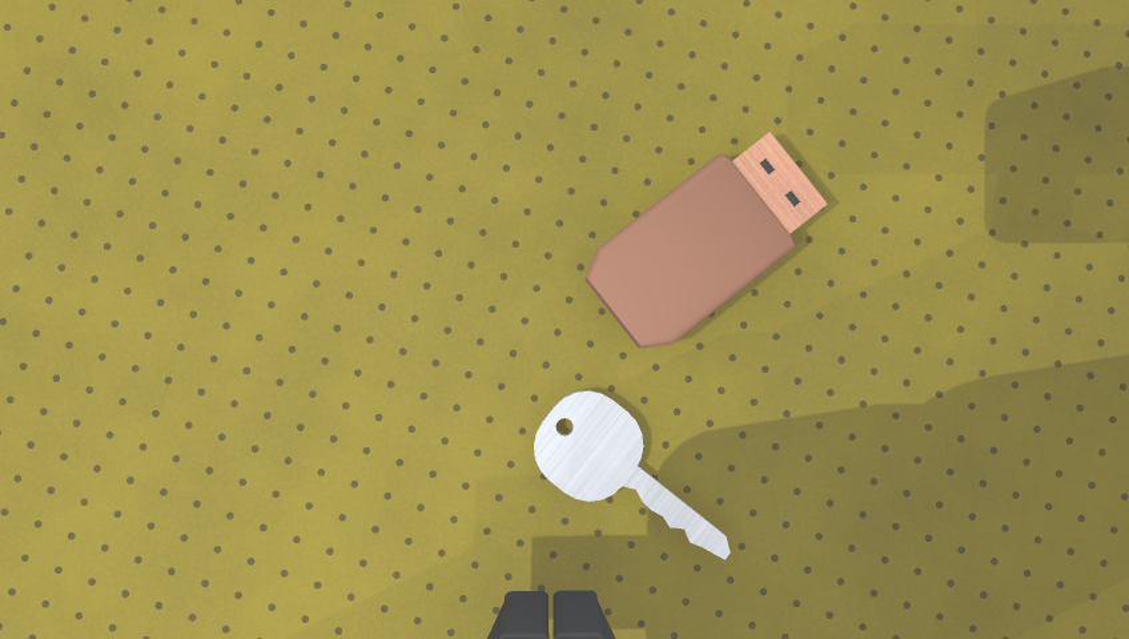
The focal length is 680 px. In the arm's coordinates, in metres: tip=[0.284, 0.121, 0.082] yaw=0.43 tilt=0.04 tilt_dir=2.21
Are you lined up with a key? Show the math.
Key: at (611, 463)
Going straight down, the gripper lands at: (551, 596)
Gap right in the picture ≈ 0.014 m
Gap up in the picture ≈ 0.031 m
Picture right, in the arm's axes = (cos(yaw), sin(yaw)) = (cos(0.43), sin(0.43)) = (0.909, 0.417)
Picture up, in the arm's axes = (-sin(yaw), cos(yaw)) = (-0.417, 0.909)
Move = gap right × picture right + gap up × picture up = 0.014 × (0.909, 0.417) + 0.031 × (-0.417, 0.909) = (0.000, 0.034) m
New position = tip + move = (0.284, 0.121) + (0.000, 0.034) = (0.284, 0.155) m
Length of the move = √(0.000² + 0.034²) = 0.034 m
Lined up (within 0.02 m)? 0.034 ≥ 0.02, so no
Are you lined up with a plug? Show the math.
Plug: at (703, 242)
Going straight down, the gripper lands at: (551, 596)
Gap right in the picture ≈ 0.034 m
Gap up in the picture ≈ 0.080 m
Picture right, in the arm's axes = (cos(yaw), sin(yaw)) = (cos(0.43), sin(0.43)) = (0.909, 0.417)
Picture up, in the arm's axes = (-sin(yaw), cos(yaw)) = (-0.417, 0.909)
Move = gap right × picture right + gap up × picture up = 0.034 × (0.909, 0.417) + 0.080 × (-0.417, 0.909) = (-0.002, 0.087) m
New position = tip + move = (0.284, 0.121) + (-0.002, 0.087) = (0.282, 0.208) m
Length of the move = √((-0.002)² + 0.087²) = 0.087 m
Lined up (within 0.02 m)? 0.087 ≥ 0.02, so no
